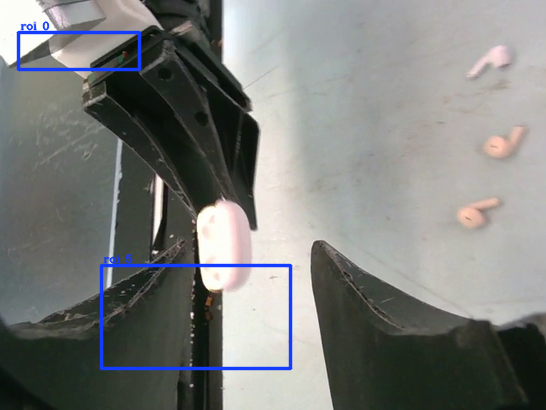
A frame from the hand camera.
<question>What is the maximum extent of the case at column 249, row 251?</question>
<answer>0.056 m</answer>
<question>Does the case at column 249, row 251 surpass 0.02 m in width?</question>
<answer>yes</answer>
